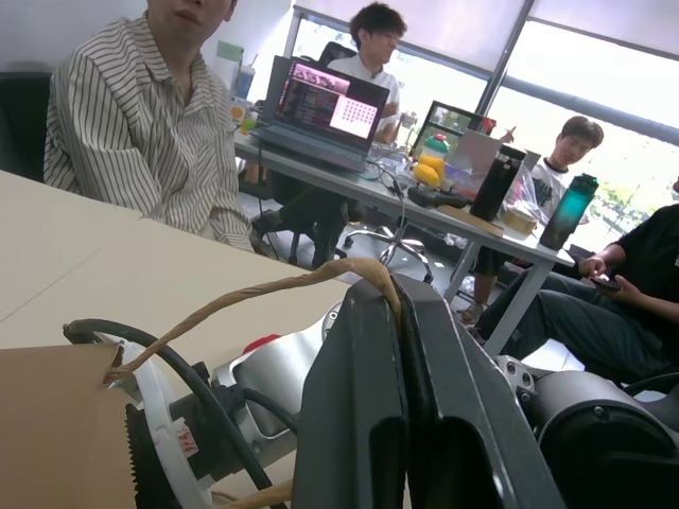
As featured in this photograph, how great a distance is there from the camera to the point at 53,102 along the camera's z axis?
76.2 centimetres

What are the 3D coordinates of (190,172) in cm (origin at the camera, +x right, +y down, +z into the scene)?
(-31.5, -18.4, 89.6)

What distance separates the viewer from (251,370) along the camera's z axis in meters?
0.219

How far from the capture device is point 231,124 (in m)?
1.048

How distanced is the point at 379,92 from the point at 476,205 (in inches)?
18.36

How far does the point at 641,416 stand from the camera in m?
0.207

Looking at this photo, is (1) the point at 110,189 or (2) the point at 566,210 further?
(2) the point at 566,210

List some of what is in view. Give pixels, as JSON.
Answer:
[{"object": "cord handle", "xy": [243, 295]}]

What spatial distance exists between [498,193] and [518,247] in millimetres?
173

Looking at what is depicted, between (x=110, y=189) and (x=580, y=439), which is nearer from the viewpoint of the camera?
(x=580, y=439)

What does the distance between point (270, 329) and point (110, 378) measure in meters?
0.327

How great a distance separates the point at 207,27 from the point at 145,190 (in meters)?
0.334

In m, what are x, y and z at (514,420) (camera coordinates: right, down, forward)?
(0.026, 0.024, 0.061)

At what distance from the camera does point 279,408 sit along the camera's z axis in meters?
0.203

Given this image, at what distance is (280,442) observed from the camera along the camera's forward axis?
0.690ft

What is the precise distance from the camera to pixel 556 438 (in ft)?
0.707

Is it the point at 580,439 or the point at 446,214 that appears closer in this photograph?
the point at 580,439

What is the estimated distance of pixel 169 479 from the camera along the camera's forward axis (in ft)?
0.540
